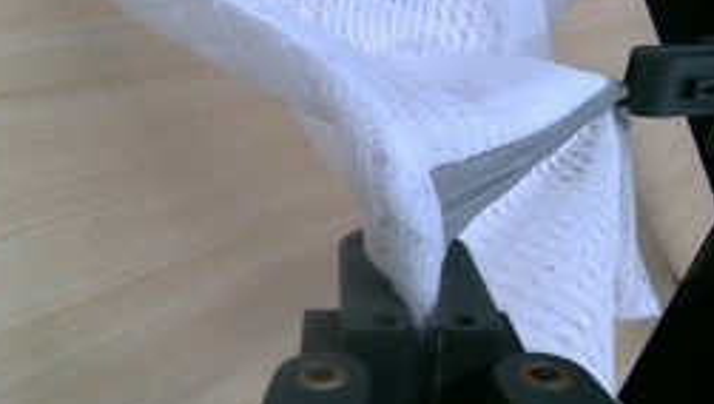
Question: Find the distance between the spot at pixel x=135, y=354 and the spot at pixel x=95, y=15. (in inches) Leave out the unit.
Answer: 3.2

Question: Find the distance between the spot at pixel x=288, y=7 and the spot at pixel x=613, y=41. (in inches) Leave out the unit.
Answer: 13.4

Question: Find the distance between the spot at pixel x=425, y=283 and the spot at pixel x=334, y=234. (in inches) Leave out the unit.
Answer: 4.0

Question: For this image, determine the depth of the spot at pixel x=95, y=15. (in inches) Leave out the unit.
Answer: 5.9

Question: More than 20 inches between the camera and the spot at pixel x=334, y=234? Return a boolean.
Answer: false

Question: How much farther from the camera is the spot at pixel x=288, y=7 than the spot at pixel x=135, y=354 in inches? Leave out the unit.
Answer: 1.9

